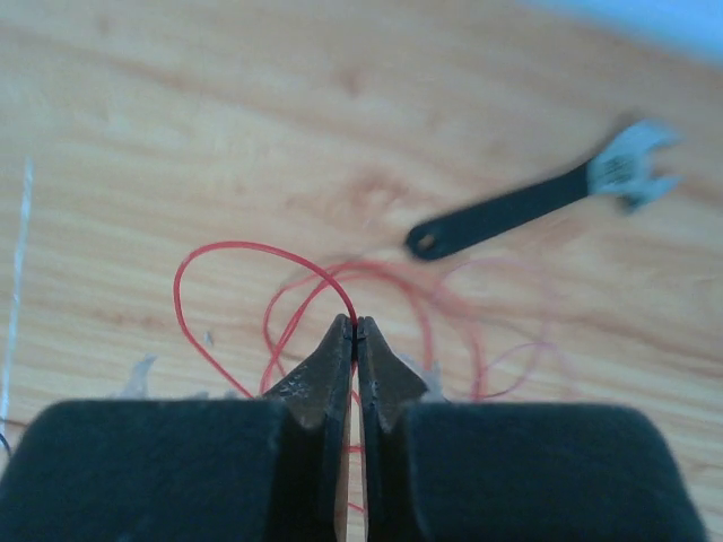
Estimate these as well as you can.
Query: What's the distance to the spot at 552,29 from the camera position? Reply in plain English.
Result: Around 0.286 metres.
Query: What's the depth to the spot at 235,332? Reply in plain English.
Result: 0.266 metres from the camera.
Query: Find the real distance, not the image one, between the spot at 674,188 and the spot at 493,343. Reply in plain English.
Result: Straight line: 0.166 metres.
